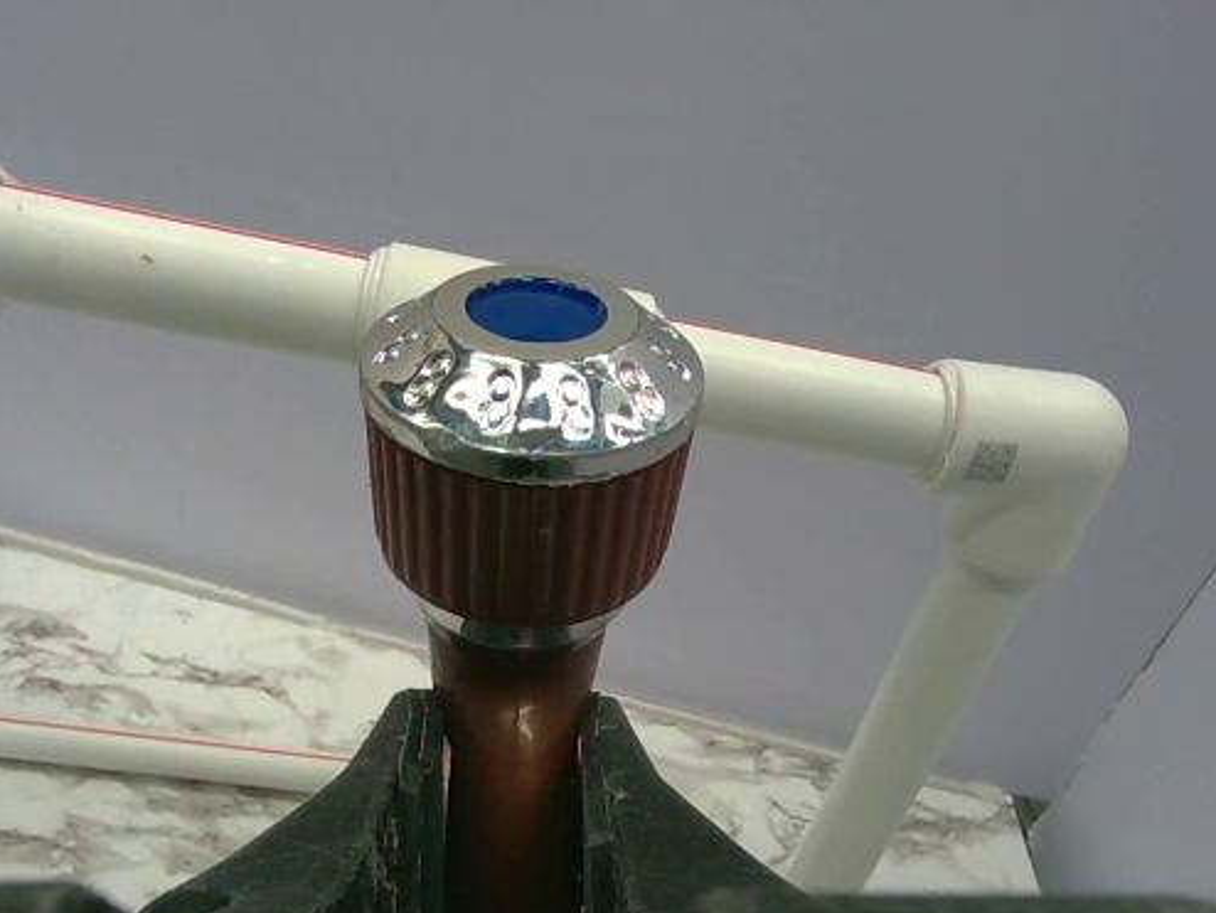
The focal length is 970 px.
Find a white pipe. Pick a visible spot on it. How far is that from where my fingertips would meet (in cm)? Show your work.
Where the fingertips would meet: at (518, 721), depth: about 14.9 cm
White pipe: at (951, 643), depth: about 27.6 cm
Ahead = object depth - fingertip depth = 27.6 - 14.9 = 12.7 cm
Right of the fingertips: about 11.9 cm
Down from the fingertips: about -0.6 cm
Distance = sqrt(ahead^2 + right^2 + down^2) = sqrt(12.7^2 + 11.9^2 + (-0.6)^2) = 17.4 cm
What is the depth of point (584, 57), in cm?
49.4
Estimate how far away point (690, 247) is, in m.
0.540
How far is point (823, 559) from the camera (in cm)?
63.9
